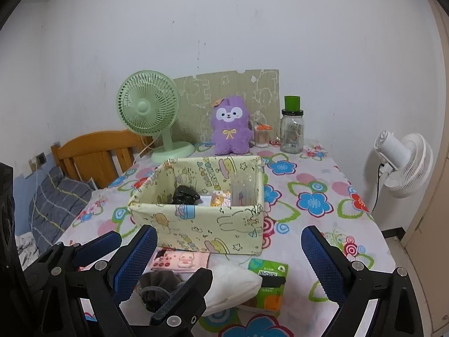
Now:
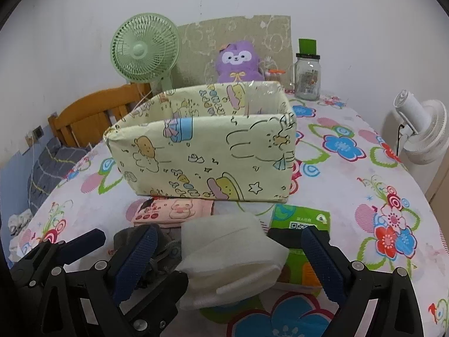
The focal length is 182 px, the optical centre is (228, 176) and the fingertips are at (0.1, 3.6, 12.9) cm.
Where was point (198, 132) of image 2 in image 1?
[198, 215]
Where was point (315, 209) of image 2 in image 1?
[278, 262]
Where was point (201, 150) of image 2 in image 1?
[200, 225]
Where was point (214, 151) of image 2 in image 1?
[209, 226]
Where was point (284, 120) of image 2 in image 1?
[254, 210]
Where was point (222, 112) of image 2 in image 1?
[215, 180]
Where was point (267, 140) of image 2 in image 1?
[243, 221]
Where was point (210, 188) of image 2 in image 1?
[207, 246]
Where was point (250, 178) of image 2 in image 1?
[233, 241]
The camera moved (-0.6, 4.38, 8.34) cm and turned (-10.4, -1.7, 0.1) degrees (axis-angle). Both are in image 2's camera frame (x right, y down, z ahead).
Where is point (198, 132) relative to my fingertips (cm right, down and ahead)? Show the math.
Match in image 1: (198, 215)
Lens distortion: too large to triangulate
Estimated depth ~ 14.3 cm
Right of the camera ~ -2.5 cm
Down from the camera ~ -3.6 cm
From the fingertips = (right, down, depth) - fingertips = (-2.5, -3.6, 14.3) - (0.1, 3.6, 12.9) = (-2.6, -7.2, 1.4) cm
Would the fingertips close on that exact spot? no
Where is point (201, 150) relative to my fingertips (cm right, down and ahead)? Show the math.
Match in image 1: (200, 225)
Lens distortion: small
Corrected for the turn = (200, 225) rotated by (10.4, 1.7, -0.1) degrees = (206, 191)
Parallax in y = 191 - 150 = 41 px
Pixels from centre = 191 - 176 = 15 px
Depth = (focal length * move down - pixels from centre * move ahead) / parallax = (182 * 4.38 - 15 * 8.34) / 41 = (797.16 - 125.1) / 41 = 672.06 / 41 = 16.4 cm
Right of the camera = (x - centre x) * depth / focal length = (201 - 228) * 16.4 / 182 = -2.4 cm
Down from the camera = (y - centre y) * depth / focal length = (150 - 176) * 16.4 / 182 = -2.3 cm
From the fingertips = (right, down, depth) - fingertips = (-2.4, -2.3, 16.4) - (0.1, 3.6, 12.9) = (-2.5, -5.9, 3.5) cm
Would the fingertips close on that exact spot? no
